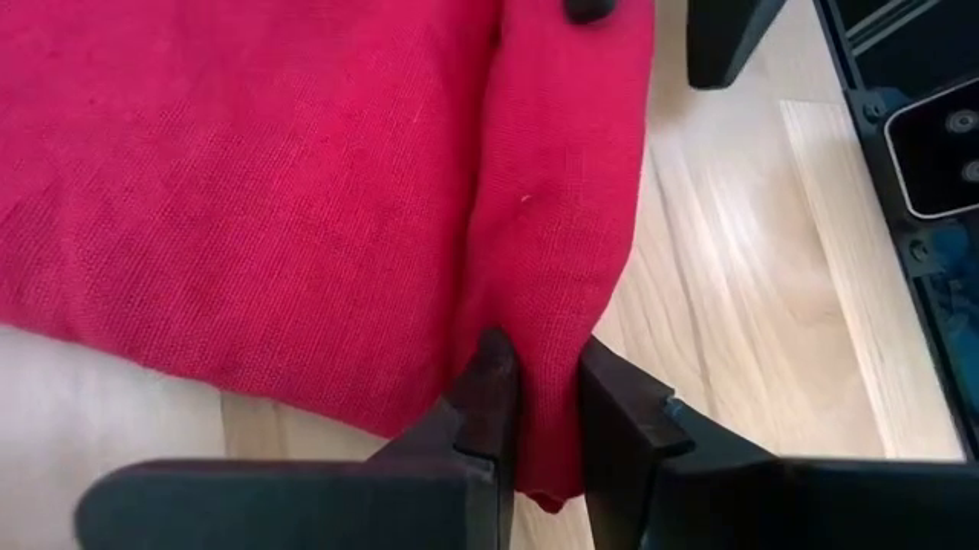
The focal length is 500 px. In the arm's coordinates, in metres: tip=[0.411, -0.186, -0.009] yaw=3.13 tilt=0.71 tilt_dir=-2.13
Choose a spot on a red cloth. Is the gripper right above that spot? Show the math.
Red cloth: at (321, 177)
Where the gripper would land: (527, 368)
Error right in the image ≈ -0.048 m
Error up in the image ≈ 0.037 m
Image right, in the arm's axes = (cos(yaw), sin(yaw)) = (cos(3.13), sin(3.13)) = (-1.000, 0.012)
Image up, in the arm's axes = (-sin(yaw), cos(yaw)) = (-0.012, -1.000)
Move = error right * image right + error up * image up = -0.048 * (-1.000, 0.012) + 0.037 * (-0.012, -1.000) = (0.048, -0.038) m
Target = tip + move = (0.411, -0.186) + (0.048, -0.038) = (0.459, -0.224) m
Length of the move = sqrt(0.048^2 + (-0.038)^2) = 0.061 m
Lined up (within 0.02 m)? 0.061 >= 0.02, so no
